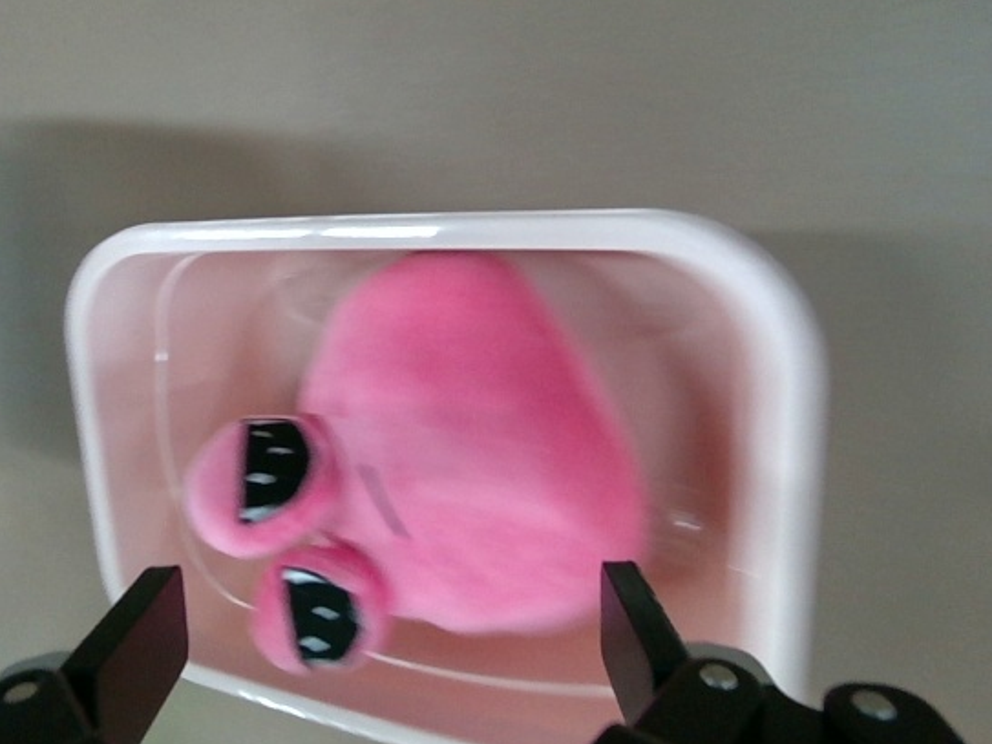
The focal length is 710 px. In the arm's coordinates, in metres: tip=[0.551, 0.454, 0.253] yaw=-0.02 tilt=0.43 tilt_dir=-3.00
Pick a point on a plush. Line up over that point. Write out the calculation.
Plush: at (446, 481)
Going straight down, the gripper lands at: (558, 401)
Error right in the picture ≈ -0.042 m
Error up in the picture ≈ -0.035 m
Picture right, in the arm's axes = (cos(yaw), sin(yaw)) = (cos(-0.02), sin(-0.02)) = (1.000, -0.020)
Picture up, in the arm's axes = (-sin(yaw), cos(yaw)) = (0.020, 1.000)
Move = error right × picture right + error up × picture up = -0.042 × (1.000, -0.020) + (-0.035) × (0.020, 1.000) = (-0.043, -0.034) m
New position = tip + move = (0.551, 0.454) + (-0.043, -0.034) = (0.508, 0.420) m
Distance to move = √((-0.043)² + (-0.034)²) = 0.055 m
Lined up before the move (within 0.02 m)? 0.055 ≥ 0.02, so no
